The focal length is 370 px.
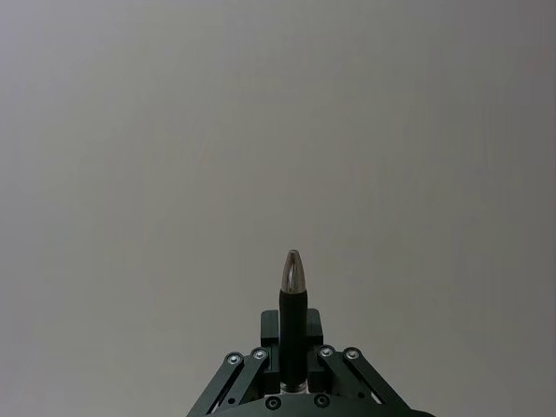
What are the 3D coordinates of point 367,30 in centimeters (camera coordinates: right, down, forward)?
(6.1, -12.0, 24.7)

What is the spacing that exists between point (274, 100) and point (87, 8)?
17.7 centimetres

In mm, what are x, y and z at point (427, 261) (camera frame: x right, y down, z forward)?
(111, 39, 271)

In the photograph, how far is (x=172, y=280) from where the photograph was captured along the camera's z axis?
1.120 feet

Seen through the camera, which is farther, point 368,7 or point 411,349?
point 411,349

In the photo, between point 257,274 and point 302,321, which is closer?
point 302,321

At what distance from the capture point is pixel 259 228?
1.001 ft

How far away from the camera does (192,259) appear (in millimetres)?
330

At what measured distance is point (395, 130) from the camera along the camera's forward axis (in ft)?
0.844

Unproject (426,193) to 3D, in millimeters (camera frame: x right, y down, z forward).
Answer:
(106, -11, 261)

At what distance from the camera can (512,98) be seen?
9.13 inches

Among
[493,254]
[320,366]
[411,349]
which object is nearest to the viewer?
[320,366]

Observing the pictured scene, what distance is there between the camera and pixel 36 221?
371 mm

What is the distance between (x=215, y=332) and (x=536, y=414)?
0.265 m

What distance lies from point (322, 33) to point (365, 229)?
0.475 feet

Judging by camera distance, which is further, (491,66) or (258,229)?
(258,229)

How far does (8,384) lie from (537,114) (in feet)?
1.958

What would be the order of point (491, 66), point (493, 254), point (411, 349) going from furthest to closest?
point (411, 349) > point (493, 254) > point (491, 66)

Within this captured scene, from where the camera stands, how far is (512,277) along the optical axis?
0.256 metres

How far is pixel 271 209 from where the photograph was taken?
298 mm

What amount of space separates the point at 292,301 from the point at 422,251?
16.7 centimetres

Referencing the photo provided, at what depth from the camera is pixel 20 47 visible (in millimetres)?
328

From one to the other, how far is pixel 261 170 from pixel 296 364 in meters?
0.178
